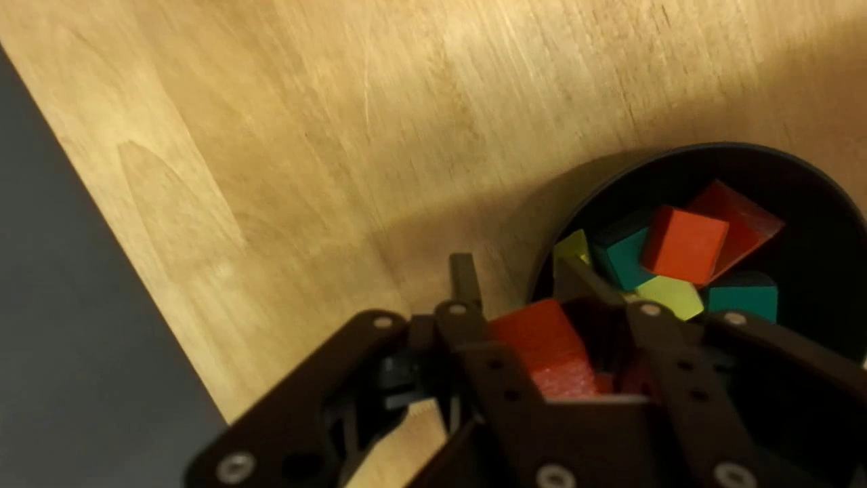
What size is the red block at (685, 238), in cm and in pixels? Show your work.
True size ≈ 3.2 cm
Endpoints: (675, 277), (692, 213)
Size in the image = √((692 - 675)² + (277 - 213)²) = 66 px
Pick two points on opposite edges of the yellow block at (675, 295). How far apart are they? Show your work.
True size ≈ 3.5 cm
Endpoints: (648, 280), (702, 310)
Size in the image = √((702 - 648)² + (310 - 280)²) = 62 px
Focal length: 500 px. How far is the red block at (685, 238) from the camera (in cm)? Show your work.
Depth = focal length · true size / size in the image = 500 · 3.2 / 66 = 24.2 cm
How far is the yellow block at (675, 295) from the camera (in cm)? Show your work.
Depth = focal length · true size / size in the image = 500 · 3.5 / 62 = 28.2 cm
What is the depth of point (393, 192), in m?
0.292
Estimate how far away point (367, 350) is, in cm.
10.7
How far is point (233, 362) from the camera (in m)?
0.316
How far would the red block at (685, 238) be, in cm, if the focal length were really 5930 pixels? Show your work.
Depth = focal length · true size / size in the image = 5930 · 3.2 / 66 = 287.5 cm
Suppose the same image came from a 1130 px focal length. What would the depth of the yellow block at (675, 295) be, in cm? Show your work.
Depth = focal length · true size / size in the image = 1130 · 3.5 / 62 = 63.8 cm
